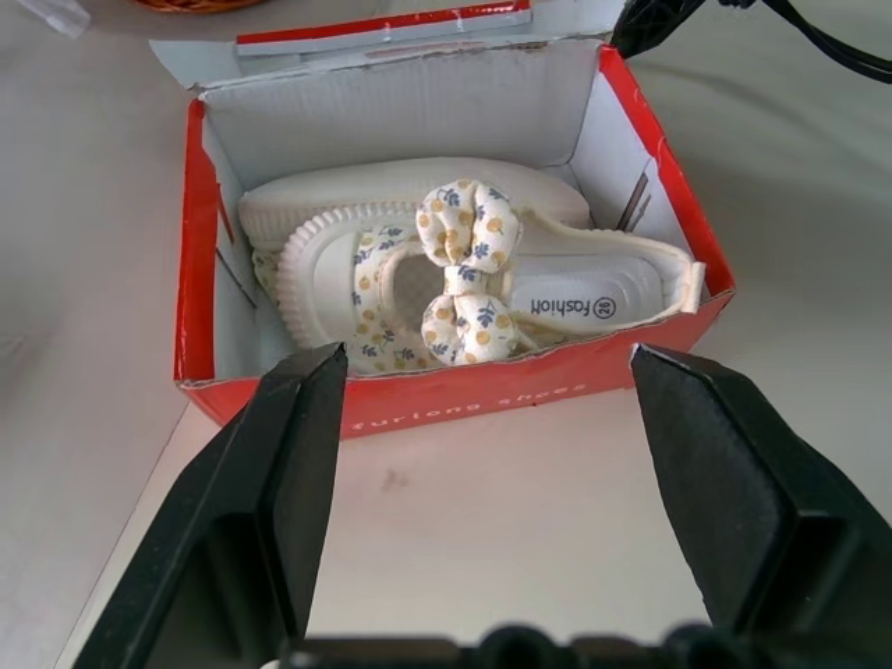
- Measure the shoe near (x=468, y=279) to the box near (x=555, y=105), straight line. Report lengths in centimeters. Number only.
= 13.3
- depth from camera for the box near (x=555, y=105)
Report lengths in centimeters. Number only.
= 26.7
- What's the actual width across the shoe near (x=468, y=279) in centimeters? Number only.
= 6.0
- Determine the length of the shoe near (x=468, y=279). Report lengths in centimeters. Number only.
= 14.4
